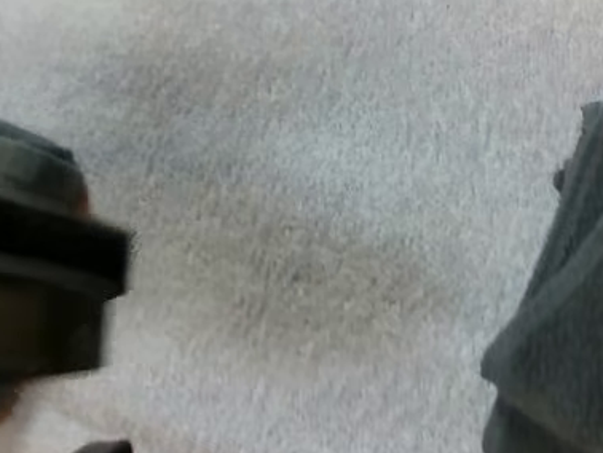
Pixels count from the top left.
From the camera, how far is the spot at pixel x=240, y=80? [centimeters] Digits only.
49.6
how far away is the spot at pixel x=583, y=353 from the camera in this shot
[centimeters] Digits only.
34.9
Please tell me the depth of the spot at pixel x=300, y=185 as seen from the camera. [centimeters] Digits only.
45.5
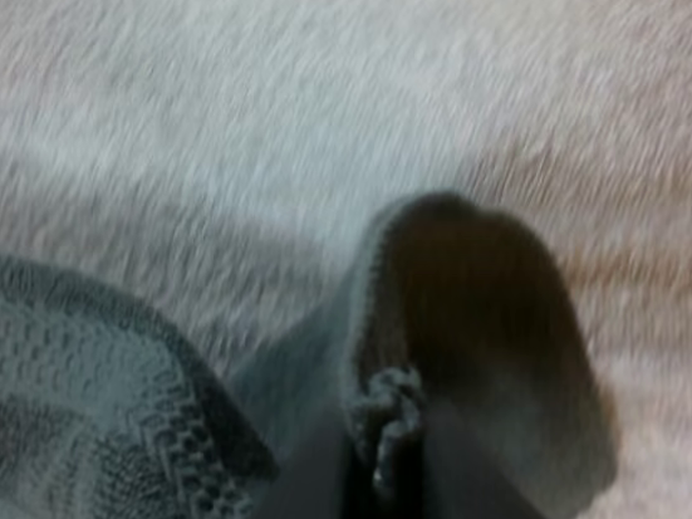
From the camera, how far is the spot at pixel x=166, y=126? [centimeters] Digits only.
32.4
how far away is the spot at pixel x=686, y=24 from the camera in this shot
[centimeters] Digits only.
26.7
Please tell me the depth of the spot at pixel x=263, y=192 as seen from the camera. [centimeters] Digits only.
31.0
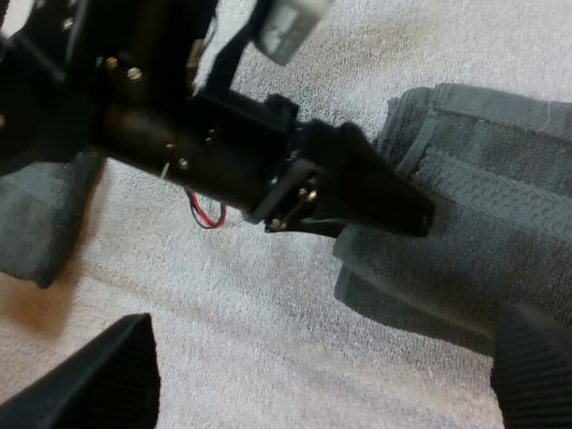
From the camera, how far is the spot at pixel x=455, y=54? [centimeters] Digits only.
37.2
how far away is the spot at pixel x=133, y=334 from the camera in this shot
[centimeters] Digits only.
9.4
Please tell me the depth of the spot at pixel x=12, y=143 as seen from the camera. [centimeters] Digits only.
22.2
